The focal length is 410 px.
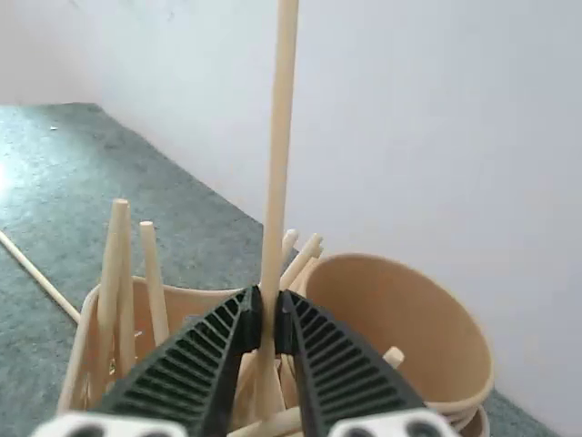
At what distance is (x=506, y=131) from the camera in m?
0.376

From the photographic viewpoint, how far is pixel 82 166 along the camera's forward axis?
1.775 ft

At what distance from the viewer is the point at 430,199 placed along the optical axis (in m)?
0.433

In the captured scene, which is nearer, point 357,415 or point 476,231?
point 357,415

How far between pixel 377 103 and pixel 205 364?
0.392 meters

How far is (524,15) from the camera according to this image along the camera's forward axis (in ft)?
1.132

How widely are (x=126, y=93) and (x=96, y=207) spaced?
272 mm

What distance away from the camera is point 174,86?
0.601m

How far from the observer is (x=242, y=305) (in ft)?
0.393

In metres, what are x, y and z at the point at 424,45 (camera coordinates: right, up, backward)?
(0.121, 0.168, -0.395)

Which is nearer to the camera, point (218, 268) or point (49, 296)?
point (49, 296)

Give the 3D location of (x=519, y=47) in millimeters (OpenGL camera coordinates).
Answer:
(190, 148, -353)

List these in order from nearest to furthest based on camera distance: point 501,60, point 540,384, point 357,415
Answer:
point 357,415, point 501,60, point 540,384

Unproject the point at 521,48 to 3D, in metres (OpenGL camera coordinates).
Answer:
(0.191, 0.147, -0.352)

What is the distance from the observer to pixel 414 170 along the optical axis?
435 mm

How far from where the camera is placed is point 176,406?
0.266 feet

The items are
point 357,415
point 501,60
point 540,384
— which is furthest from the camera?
point 540,384

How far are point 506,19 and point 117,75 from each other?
57.5 cm

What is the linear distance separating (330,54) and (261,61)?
0.095 metres

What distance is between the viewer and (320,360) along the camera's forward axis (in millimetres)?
97

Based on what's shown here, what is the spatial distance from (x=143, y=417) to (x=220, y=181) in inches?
21.40

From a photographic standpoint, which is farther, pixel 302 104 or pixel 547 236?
pixel 302 104

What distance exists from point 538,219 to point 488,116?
10.5 centimetres
